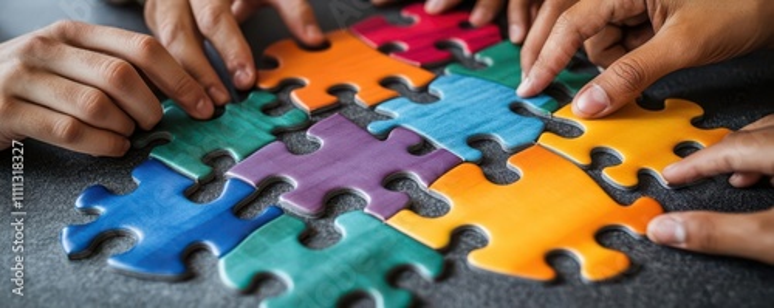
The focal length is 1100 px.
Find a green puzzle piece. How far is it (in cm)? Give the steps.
Pixel: (217, 133)
Edges: (135, 144), (305, 113)
Apparent size = √((305 - 135)² + (144 - 113)²) = 173 px
Real size ≈ 7.7 cm
Distance = focal length × real size / apparent size = 1100 × 7.7 / 173 = 49.0 cm
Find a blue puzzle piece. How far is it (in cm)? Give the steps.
Pixel: (161, 222)
Edges: (62, 231), (280, 214)
Apparent size = √((280 - 62)² + (231 - 214)²) = 219 px
Real size ≈ 8.7 cm
Distance = focal length × real size / apparent size = 1100 × 8.7 / 219 = 43.7 cm
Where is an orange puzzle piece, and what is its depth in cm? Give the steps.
Pixel: (533, 217)
Edges: (397, 214), (657, 214)
Apparent size = 657 - 397 = 260 px
Real size ≈ 10.2 cm
Distance = focal length × real size / apparent size = 1100 × 10.2 / 260 = 43.2 cm
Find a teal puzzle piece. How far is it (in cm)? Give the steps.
Pixel: (468, 115)
Edges: (372, 123), (553, 110)
Apparent size = √((553 - 372)² + (123 - 110)²) = 181 px
Real size ≈ 8.2 cm
Distance = focal length × real size / apparent size = 1100 × 8.2 / 181 = 49.8 cm
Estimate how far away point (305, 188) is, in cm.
45.2
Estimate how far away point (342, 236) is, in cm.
42.9
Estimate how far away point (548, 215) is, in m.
0.432
